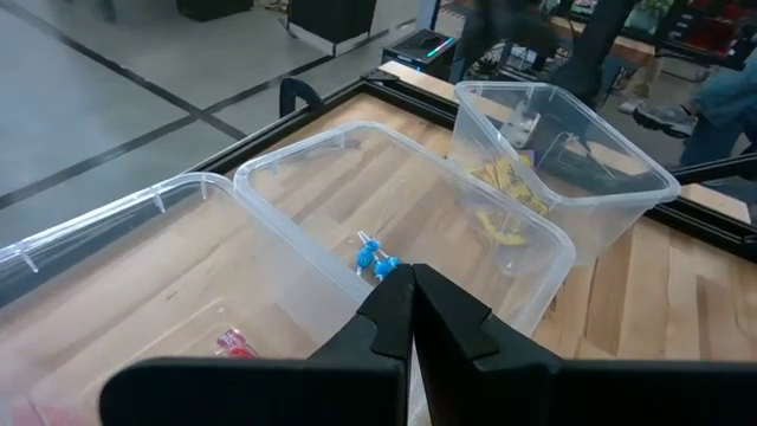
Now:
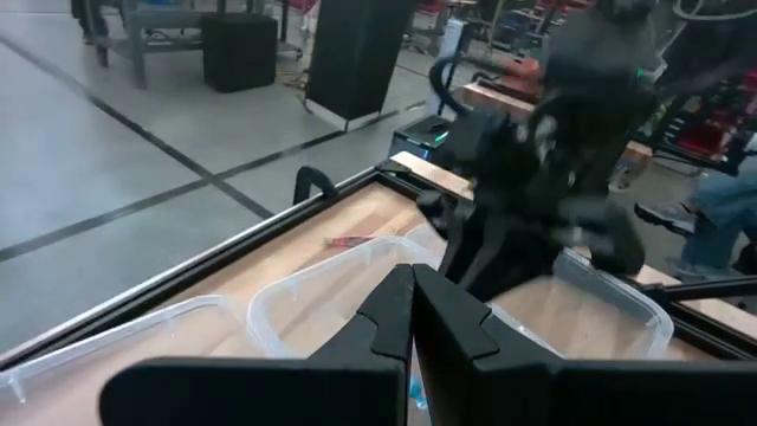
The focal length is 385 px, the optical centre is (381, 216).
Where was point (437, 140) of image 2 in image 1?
[429, 55]
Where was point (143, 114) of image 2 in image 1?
[119, 50]
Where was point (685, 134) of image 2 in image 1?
[693, 31]
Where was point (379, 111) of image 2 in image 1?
[368, 32]
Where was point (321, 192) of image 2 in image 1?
[306, 104]
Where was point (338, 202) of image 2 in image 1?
[325, 114]
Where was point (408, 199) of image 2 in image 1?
[397, 108]
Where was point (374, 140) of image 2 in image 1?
[364, 62]
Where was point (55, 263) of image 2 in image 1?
[56, 207]
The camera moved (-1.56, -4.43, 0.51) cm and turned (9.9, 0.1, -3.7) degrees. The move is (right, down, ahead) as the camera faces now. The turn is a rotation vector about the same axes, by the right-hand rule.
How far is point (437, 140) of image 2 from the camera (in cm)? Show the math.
In image 1: (429, 55)
Lens distortion: small
Corrected for the turn = (429, 55) rotated by (-9.9, -0.1, 3.7) degrees = (433, 132)
Disparity in y = 132 - 140 = -8 px, too small to triangulate
Estimated depth ≈ 189.8 cm
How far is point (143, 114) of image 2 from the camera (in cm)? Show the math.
In image 1: (119, 50)
Lens distortion: small
Corrected for the turn = (119, 50) rotated by (-9.9, -0.1, 3.7) degrees = (142, 109)
Disparity in y = 109 - 114 = -5 px, too small to triangulate
Estimated depth ≈ 263.8 cm
